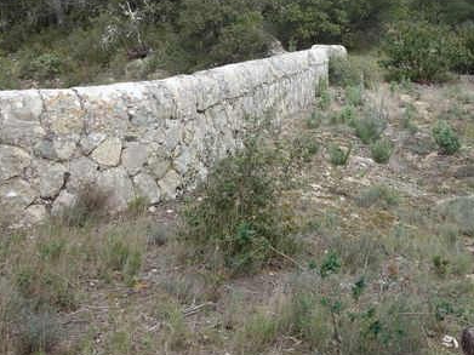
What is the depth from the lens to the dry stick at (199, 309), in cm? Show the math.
Opposite edges: (183, 314), (213, 301)
Real size across the line of sight ≈ 18.9 cm
Apparent size = √((213 - 183)² + (314 - 301)²) = 33 px
Focal length ≈ 630 px
Distance from the camera = focal length · real size / apparent size = 630 · 18.9 / 33 = 360.8 cm
